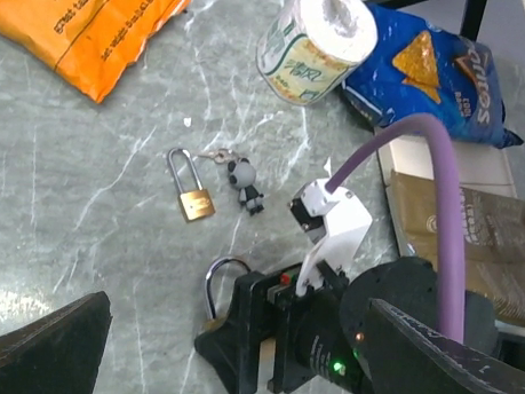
does the brass padlock @ (198, 206) fall within 0.5 m of gripper tips
True or false?

true

